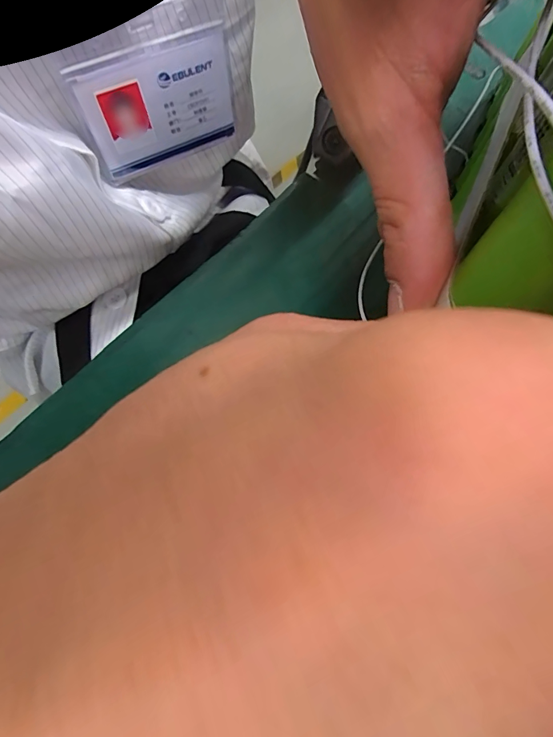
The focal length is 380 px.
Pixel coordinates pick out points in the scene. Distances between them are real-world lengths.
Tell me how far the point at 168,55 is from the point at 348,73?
0.614 feet

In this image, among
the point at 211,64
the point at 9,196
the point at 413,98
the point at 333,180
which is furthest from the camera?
the point at 211,64

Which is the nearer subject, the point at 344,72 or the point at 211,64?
the point at 344,72

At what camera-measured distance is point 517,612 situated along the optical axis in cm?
3.2

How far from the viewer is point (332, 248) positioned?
20.1cm

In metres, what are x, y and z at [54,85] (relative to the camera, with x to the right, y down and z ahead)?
(-0.118, -0.150, 0.203)

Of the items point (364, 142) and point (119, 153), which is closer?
point (364, 142)

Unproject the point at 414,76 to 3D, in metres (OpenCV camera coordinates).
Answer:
(0.029, -0.062, 0.081)

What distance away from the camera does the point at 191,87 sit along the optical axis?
0.780 ft

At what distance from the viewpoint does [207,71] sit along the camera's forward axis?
235 mm

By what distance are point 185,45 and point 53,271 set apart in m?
0.152

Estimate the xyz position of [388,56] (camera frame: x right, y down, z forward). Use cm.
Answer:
(2.4, -6.7, 8.2)

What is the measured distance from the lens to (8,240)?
18.9cm

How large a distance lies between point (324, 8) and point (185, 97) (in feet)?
0.615

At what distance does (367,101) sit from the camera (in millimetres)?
90

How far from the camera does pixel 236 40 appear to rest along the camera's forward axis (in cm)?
23.3

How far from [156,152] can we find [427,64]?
0.747 ft

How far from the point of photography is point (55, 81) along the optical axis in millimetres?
202

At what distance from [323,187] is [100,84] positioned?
137 mm

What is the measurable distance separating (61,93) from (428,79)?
0.214 m

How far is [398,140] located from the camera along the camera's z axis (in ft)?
0.294

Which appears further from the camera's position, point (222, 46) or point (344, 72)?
point (222, 46)

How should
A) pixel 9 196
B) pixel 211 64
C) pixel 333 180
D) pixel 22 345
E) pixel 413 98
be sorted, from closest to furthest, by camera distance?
pixel 413 98 < pixel 9 196 < pixel 333 180 < pixel 211 64 < pixel 22 345
